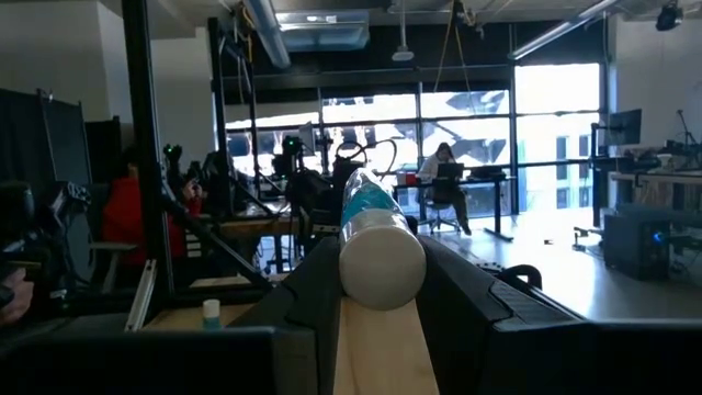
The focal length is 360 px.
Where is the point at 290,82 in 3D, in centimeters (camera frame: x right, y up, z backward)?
(-74.4, 140.8, -451.9)

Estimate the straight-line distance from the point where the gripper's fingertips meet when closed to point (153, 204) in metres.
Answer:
0.716

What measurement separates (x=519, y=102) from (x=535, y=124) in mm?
356

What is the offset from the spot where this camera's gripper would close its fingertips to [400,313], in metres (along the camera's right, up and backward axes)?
(0.084, -0.198, -0.537)

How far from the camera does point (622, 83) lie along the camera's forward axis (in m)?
4.241

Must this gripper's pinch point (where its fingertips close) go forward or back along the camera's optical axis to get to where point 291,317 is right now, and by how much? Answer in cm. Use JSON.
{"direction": "back", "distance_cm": 4.9}

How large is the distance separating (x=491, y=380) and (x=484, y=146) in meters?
4.928

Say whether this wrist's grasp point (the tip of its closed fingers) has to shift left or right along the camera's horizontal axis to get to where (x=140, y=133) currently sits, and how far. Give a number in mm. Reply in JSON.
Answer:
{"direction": "left", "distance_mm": 417}

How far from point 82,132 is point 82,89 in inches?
16.31

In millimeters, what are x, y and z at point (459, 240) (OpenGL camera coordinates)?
(1231, -524, -3977)

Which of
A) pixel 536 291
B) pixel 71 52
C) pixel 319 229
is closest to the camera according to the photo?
pixel 319 229

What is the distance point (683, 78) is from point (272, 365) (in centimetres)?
552.5

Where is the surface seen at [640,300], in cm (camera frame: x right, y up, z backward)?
(196.0, -71.5, -237.0)

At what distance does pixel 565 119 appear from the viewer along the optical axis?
452.6 cm

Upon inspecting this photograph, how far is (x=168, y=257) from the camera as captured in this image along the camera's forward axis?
2.383 ft

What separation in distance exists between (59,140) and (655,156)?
5.143 meters

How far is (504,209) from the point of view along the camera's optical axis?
177.62 inches

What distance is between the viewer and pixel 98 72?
3393 millimetres

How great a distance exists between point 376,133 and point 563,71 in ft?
8.135

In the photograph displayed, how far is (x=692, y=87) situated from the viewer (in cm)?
386.3

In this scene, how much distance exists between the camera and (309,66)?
14.792 ft

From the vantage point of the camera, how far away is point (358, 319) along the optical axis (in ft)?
2.072

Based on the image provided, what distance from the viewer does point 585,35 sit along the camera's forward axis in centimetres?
439.9

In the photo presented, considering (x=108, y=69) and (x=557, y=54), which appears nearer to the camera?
(x=108, y=69)

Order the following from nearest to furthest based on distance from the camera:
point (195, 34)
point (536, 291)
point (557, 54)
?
point (536, 291), point (195, 34), point (557, 54)

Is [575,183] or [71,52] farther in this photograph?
[575,183]

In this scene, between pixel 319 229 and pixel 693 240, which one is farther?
pixel 693 240
